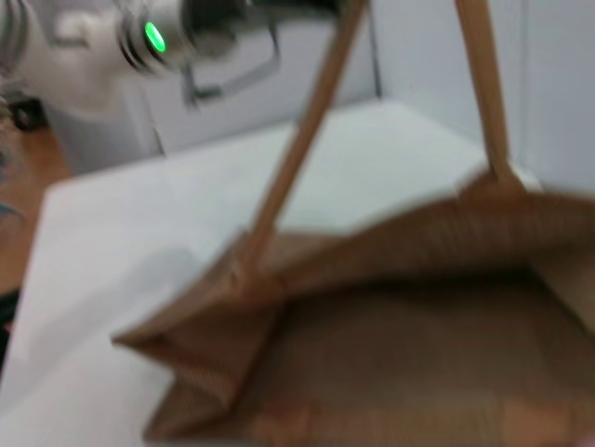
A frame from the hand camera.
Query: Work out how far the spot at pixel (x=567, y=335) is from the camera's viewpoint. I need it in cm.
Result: 42.9 centimetres.
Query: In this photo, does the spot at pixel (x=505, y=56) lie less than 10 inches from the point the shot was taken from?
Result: No
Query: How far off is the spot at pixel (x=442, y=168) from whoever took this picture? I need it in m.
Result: It's about 0.737 metres away.
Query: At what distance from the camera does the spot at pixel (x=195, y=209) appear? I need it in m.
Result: Its depth is about 0.766 metres.
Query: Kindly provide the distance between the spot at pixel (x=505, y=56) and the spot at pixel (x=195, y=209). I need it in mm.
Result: Roughly 433 millimetres.
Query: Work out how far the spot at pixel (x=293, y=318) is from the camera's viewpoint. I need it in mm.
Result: Estimated at 500 millimetres.
